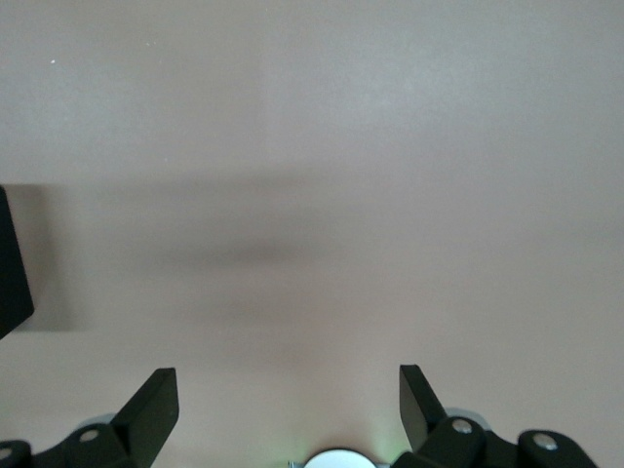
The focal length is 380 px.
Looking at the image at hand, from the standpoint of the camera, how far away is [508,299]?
589 mm

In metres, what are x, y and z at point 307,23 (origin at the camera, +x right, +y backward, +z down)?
(-0.009, -0.496, -0.280)

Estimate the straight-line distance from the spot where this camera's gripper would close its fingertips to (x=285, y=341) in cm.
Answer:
48.6

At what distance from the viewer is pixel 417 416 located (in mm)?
123

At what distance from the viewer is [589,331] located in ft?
1.954

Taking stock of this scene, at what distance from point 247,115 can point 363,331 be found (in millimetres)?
383

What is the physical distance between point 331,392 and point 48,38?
0.692 m

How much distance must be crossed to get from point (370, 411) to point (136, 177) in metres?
0.553

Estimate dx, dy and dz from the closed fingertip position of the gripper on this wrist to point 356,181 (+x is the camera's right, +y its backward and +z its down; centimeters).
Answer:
(7.2, -38.8, -13.8)

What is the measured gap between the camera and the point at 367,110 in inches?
20.59

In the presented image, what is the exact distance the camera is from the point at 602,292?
576 millimetres

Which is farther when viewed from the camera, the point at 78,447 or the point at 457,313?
the point at 457,313

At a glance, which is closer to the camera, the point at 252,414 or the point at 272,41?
the point at 272,41

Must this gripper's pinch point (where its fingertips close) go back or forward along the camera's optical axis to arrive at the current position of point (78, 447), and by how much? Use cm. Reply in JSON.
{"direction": "back", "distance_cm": 6.6}

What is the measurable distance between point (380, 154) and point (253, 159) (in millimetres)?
185

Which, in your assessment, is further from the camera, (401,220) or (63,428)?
(63,428)

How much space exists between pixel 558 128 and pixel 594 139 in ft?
0.175

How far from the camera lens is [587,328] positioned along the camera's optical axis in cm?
59.4

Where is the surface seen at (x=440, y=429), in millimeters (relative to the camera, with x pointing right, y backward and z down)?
(35, -106, 55)

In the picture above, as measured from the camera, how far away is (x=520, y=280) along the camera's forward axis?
579 mm

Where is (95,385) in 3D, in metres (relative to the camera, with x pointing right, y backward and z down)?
(-0.402, -0.684, 0.275)

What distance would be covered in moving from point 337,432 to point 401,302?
0.917 feet

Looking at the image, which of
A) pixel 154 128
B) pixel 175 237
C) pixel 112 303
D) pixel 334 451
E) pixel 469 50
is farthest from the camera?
pixel 334 451

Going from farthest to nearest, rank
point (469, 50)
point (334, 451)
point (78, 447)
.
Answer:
point (334, 451)
point (469, 50)
point (78, 447)

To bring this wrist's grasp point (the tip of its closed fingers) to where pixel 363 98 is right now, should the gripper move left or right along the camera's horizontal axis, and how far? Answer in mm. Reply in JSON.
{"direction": "right", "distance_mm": 78}

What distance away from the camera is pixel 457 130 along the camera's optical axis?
0.523 metres

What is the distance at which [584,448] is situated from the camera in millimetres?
659
